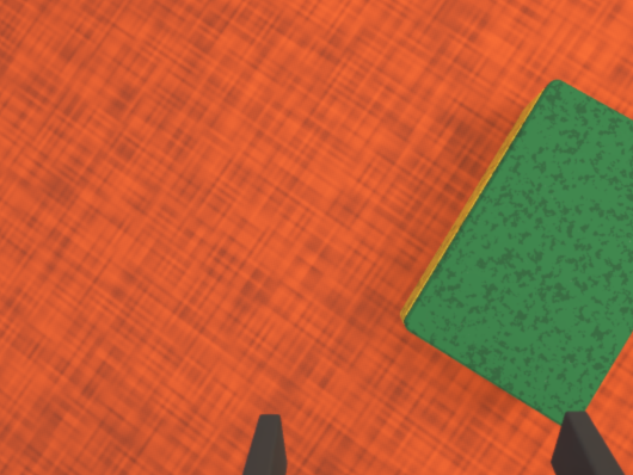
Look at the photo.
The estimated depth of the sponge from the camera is 0.17 metres.
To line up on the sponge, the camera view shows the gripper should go up.
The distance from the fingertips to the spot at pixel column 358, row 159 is 0.12 metres.
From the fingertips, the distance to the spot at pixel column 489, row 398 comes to 0.08 metres.
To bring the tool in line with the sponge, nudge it right.
